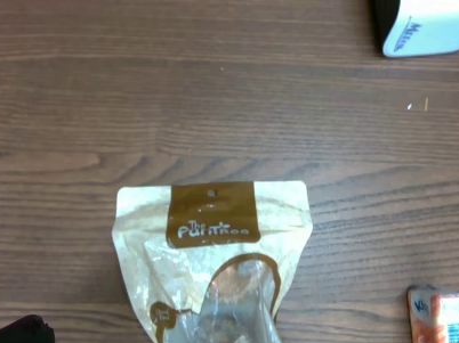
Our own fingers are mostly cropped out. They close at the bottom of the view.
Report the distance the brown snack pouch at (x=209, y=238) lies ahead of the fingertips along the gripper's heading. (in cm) Close to 16.5 cm.
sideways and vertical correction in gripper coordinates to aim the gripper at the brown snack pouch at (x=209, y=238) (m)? It's 0.028 m left and 0.071 m down.
